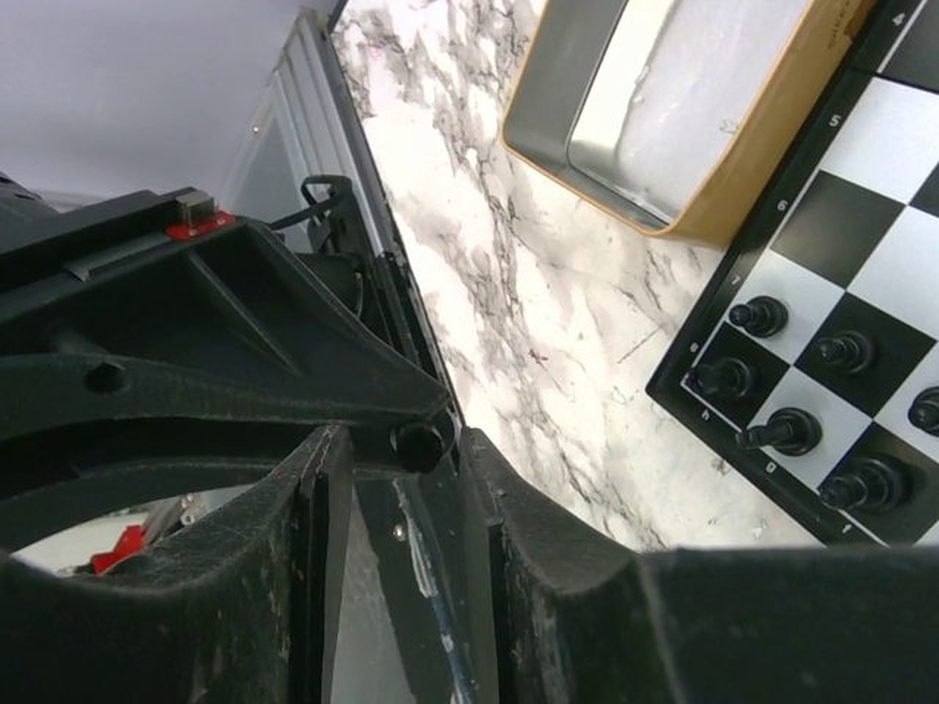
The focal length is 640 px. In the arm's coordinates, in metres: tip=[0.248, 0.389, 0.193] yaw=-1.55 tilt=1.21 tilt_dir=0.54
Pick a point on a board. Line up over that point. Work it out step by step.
Board: at (891, 242)
Spot straight below the gripper: (745, 419)
Offset right in the picture ≈ 0.052 m
Offset up in the picture ≈ 0.059 m
Picture right, in the arm's axes = (cos(yaw), sin(yaw)) = (cos(-1.55), sin(-1.55)) = (0.021, -1.000)
Picture up, in the arm's axes = (-sin(yaw), cos(yaw)) = (1.000, 0.021)
Move = offset right × picture right + offset up × picture up = 0.052 × (0.021, -1.000) + 0.059 × (1.000, 0.021) = (0.060, -0.051) m
Goal = tip + move = (0.248, 0.389) + (0.060, -0.051) = (0.308, 0.338) m
Length of the move = √(0.060² + (-0.051)²) = 0.079 m
Lined up already (within 0.02 m)? 0.079 ≥ 0.02, so no
